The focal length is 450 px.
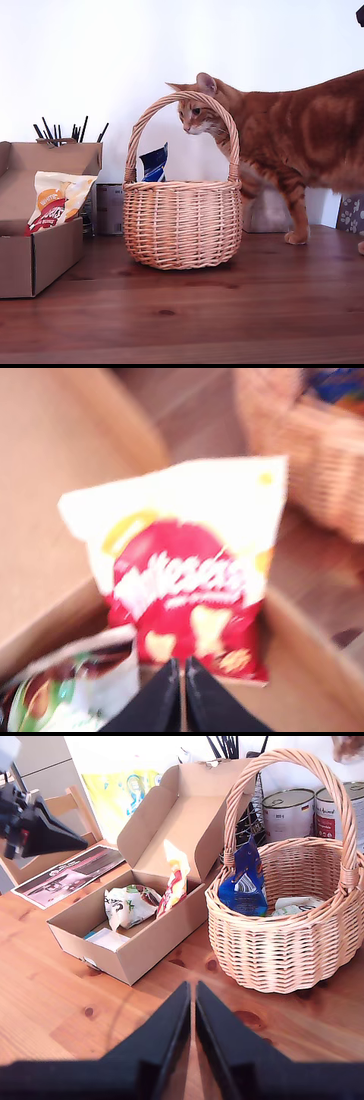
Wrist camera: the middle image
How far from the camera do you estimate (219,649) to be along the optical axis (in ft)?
0.981

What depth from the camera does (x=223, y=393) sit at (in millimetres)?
474

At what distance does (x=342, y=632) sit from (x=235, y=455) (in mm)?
191

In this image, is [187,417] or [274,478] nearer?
[274,478]

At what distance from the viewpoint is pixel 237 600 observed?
28.4cm

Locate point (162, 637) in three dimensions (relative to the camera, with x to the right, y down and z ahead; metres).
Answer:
(-0.014, 0.061, 0.309)

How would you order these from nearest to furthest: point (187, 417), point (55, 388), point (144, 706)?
point (144, 706), point (55, 388), point (187, 417)

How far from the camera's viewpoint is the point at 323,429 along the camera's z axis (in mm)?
270

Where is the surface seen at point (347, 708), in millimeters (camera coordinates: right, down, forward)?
(107, 103, 293)

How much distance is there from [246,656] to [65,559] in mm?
142

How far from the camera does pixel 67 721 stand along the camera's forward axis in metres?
0.268

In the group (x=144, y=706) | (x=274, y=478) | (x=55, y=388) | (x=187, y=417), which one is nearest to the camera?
(x=144, y=706)

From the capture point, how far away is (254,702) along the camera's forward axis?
30.9 centimetres

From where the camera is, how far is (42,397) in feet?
1.116

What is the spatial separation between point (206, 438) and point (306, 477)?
165mm

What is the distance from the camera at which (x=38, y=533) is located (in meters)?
0.319

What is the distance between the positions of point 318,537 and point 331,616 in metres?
0.068

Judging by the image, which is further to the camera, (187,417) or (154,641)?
(187,417)

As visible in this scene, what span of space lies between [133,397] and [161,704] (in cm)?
44.9

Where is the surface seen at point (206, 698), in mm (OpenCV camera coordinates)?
(6, 34, 102)

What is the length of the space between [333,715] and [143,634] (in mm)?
137

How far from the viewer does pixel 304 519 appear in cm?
38.0

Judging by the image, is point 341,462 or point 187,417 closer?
point 341,462
